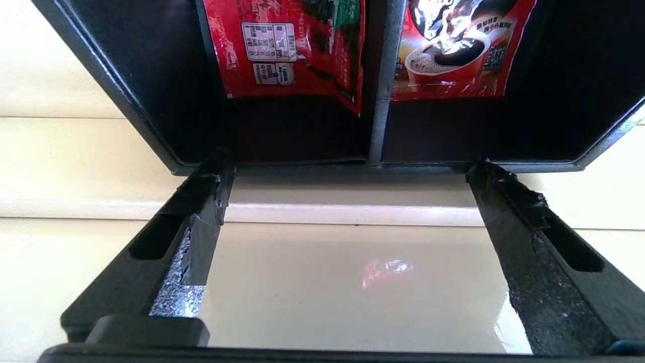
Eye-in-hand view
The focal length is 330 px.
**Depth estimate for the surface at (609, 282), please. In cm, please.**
7 cm

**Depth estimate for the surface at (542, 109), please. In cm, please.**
16 cm

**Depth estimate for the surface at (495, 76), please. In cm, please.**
18 cm

